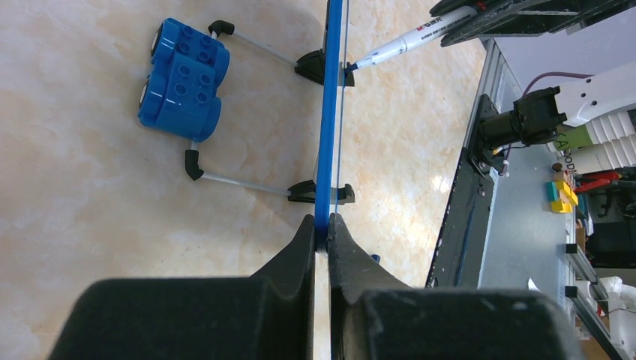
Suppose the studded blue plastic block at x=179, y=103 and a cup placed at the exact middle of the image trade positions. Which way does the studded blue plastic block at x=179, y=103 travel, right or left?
right
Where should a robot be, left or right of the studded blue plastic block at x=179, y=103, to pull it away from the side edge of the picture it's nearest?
right
